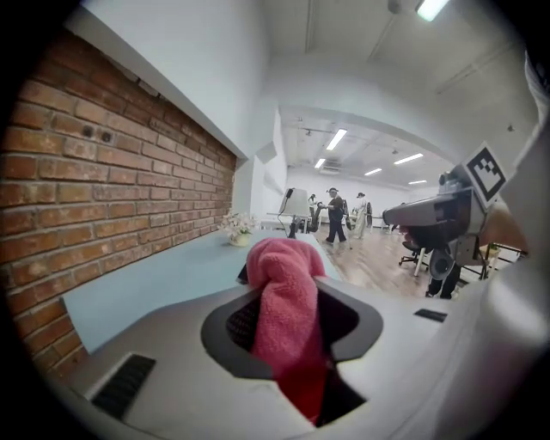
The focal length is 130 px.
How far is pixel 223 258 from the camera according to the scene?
0.541m

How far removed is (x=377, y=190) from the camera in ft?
14.641

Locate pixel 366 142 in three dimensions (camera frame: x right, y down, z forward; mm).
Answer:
(2410, -2099, 3001)

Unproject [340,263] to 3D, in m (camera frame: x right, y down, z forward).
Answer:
(1.091, 0.876, 2.193)

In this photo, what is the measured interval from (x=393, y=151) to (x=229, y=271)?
4.790m

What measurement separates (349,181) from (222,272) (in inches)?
206.87

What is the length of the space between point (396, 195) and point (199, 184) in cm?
649.0

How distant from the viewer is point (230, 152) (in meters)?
1.046

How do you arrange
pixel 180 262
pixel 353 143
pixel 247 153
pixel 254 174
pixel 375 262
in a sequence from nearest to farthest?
pixel 180 262 < pixel 247 153 < pixel 254 174 < pixel 375 262 < pixel 353 143

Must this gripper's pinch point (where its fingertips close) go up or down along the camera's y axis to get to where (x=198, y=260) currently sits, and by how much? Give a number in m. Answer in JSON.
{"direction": "down", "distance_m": 0.135}

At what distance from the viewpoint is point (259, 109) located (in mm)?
1090

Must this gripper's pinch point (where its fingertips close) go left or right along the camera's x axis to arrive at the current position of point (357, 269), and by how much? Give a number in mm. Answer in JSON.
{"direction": "right", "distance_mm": 1304}

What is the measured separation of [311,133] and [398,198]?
455.1 centimetres

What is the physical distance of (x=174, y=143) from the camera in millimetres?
470

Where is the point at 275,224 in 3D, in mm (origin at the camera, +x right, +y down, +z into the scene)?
(-77, 111, 1644)

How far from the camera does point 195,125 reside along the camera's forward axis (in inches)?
22.30

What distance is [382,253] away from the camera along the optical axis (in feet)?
8.567

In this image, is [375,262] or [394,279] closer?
[394,279]

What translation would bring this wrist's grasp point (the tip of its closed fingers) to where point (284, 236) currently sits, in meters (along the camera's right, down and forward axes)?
(0.018, 0.107, 0.878)

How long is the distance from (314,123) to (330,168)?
2210 mm

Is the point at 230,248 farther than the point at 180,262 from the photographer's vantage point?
Yes

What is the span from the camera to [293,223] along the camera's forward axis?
878mm

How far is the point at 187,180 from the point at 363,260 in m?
2.908

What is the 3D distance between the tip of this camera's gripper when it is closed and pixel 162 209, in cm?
66.4

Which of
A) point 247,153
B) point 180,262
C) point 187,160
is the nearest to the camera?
point 180,262

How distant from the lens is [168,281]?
307mm

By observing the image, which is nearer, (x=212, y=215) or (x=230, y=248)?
(x=230, y=248)
